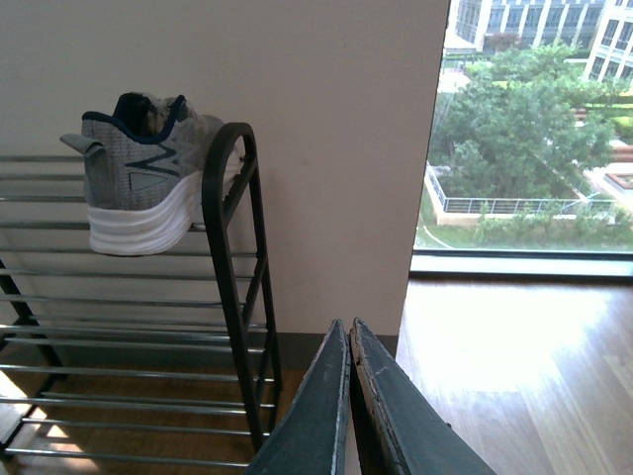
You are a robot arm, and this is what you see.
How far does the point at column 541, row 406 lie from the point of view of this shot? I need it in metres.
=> About 0.781 metres.
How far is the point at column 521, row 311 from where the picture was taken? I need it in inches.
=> Around 39.1 inches.
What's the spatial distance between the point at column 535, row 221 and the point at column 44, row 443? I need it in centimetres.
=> Straight line: 124.5 centimetres.
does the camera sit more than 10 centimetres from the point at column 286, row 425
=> no
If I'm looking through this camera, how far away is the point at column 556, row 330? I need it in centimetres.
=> It's 94.4 centimetres away.
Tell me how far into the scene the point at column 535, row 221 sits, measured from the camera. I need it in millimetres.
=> Around 1092 millimetres.
